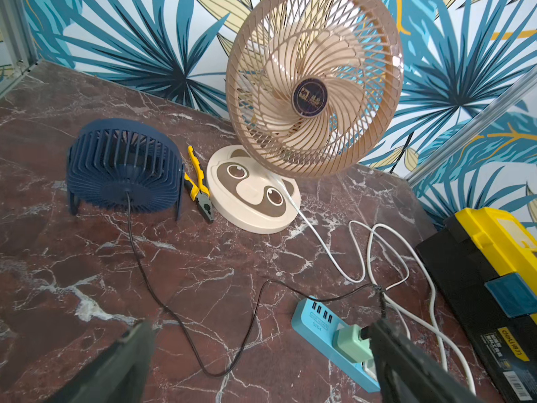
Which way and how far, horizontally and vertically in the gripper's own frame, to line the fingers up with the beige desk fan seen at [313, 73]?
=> The in-plane displacement from the gripper axis to the beige desk fan seen at [313, 73] amounts to 68 millimetres to the right and 94 millimetres up.
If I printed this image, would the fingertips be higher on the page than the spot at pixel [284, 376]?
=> Yes.
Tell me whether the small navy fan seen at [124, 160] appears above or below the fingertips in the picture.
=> In the picture, the small navy fan seen at [124, 160] is above the fingertips.
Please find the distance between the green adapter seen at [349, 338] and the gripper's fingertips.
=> 284 millimetres from the fingertips.
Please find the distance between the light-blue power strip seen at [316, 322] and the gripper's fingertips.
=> 297 millimetres from the fingertips.
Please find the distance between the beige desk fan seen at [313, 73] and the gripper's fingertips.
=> 289 millimetres from the fingertips.
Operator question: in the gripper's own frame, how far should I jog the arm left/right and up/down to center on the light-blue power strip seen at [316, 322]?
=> Shift 86 millimetres to the right and 228 millimetres down.
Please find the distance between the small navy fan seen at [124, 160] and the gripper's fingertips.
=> 243 millimetres from the fingertips.
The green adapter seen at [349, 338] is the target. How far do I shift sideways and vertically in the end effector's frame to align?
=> The alignment correction needed for the green adapter seen at [349, 338] in the gripper's own frame is 124 millimetres to the right and 215 millimetres down.
